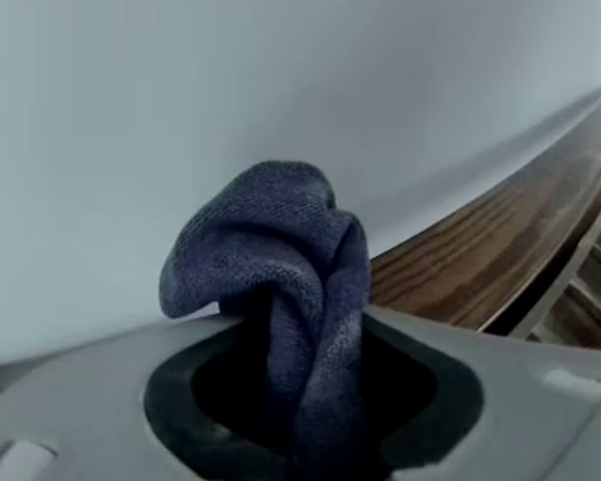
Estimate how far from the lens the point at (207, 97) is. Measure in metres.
0.093 m.
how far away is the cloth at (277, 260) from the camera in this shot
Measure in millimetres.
92 mm.
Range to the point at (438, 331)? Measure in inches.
3.1 in.
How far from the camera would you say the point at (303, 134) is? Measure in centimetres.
12.1 cm.
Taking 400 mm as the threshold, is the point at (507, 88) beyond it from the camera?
No.
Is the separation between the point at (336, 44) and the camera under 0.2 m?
Yes.
